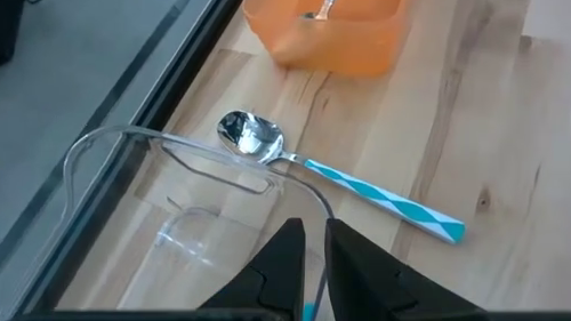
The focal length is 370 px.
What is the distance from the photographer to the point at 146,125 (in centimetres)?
33.4

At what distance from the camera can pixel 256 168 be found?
1.003 ft

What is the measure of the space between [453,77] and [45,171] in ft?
5.44

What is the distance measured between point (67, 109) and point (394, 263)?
1887mm

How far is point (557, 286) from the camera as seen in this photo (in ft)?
0.73

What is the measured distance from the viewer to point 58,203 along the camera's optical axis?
1415 millimetres

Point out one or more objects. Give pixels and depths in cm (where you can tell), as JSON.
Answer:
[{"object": "orange bin", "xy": [332, 19]}, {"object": "clear tub", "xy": [146, 207]}, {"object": "light-blue-handled spoon", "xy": [340, 177], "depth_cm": 27.2}]

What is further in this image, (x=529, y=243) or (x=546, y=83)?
(x=546, y=83)

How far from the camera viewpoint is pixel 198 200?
30.6 centimetres

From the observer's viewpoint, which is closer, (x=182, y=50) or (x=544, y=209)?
(x=544, y=209)

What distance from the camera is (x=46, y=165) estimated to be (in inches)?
59.96

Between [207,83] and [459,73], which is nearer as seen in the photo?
[459,73]

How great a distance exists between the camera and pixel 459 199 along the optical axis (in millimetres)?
259

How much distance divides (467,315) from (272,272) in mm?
39

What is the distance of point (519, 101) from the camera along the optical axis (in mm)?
283

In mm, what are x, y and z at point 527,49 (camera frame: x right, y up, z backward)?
(195, 90, -301)

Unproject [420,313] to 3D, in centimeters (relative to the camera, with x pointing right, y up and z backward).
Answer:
(2.1, -2.3, -5.6)

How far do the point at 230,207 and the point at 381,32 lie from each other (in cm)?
17.5
